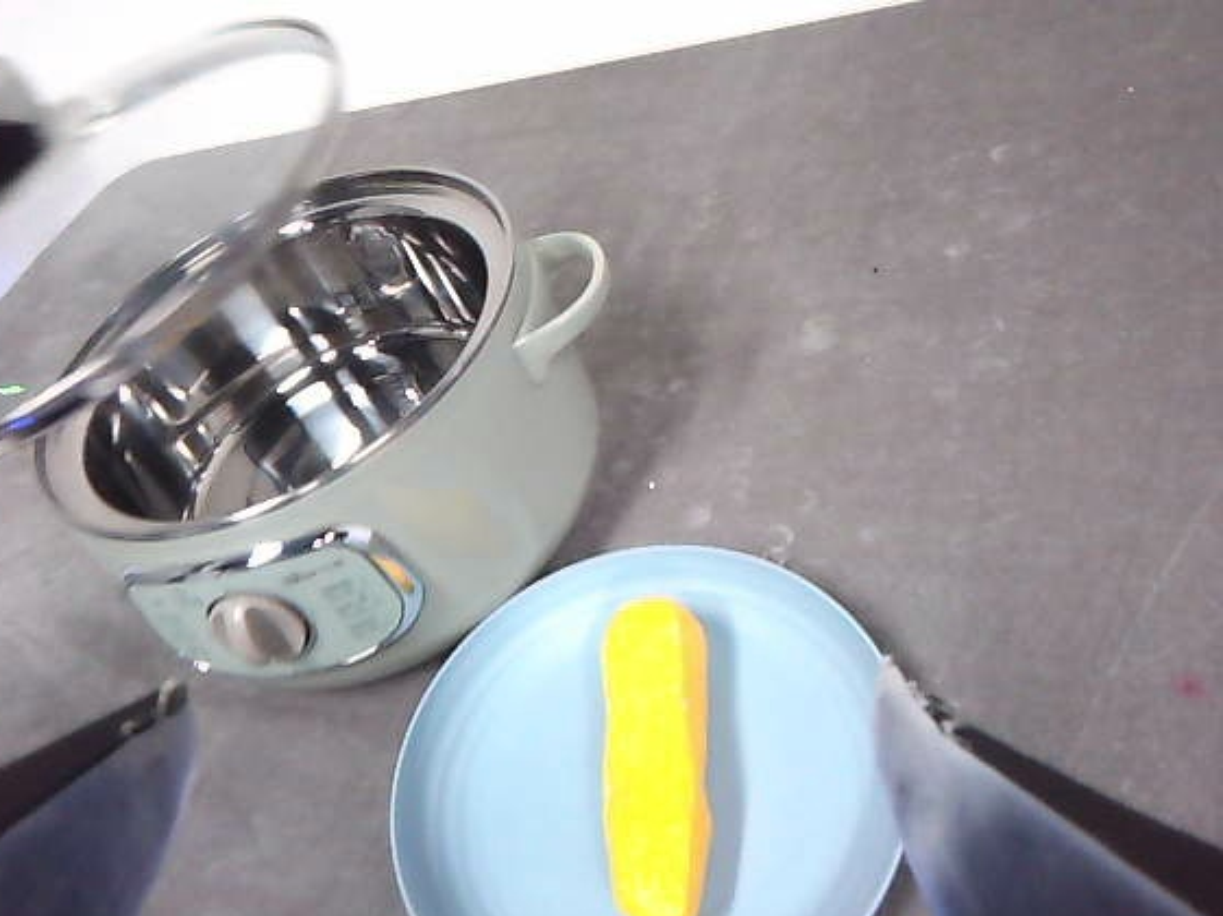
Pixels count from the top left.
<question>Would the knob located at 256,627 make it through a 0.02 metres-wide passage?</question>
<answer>no</answer>
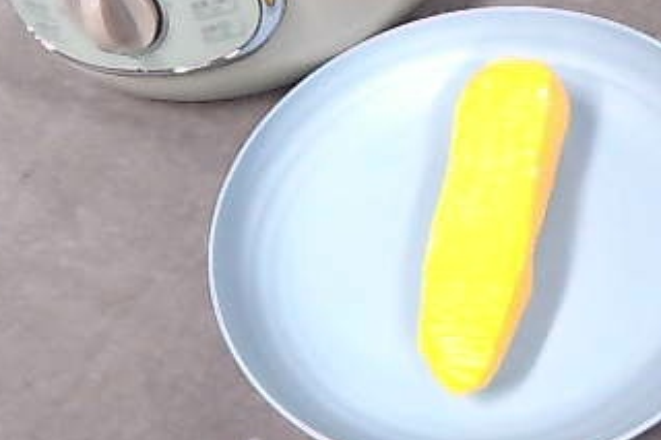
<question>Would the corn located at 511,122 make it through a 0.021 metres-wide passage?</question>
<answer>no</answer>
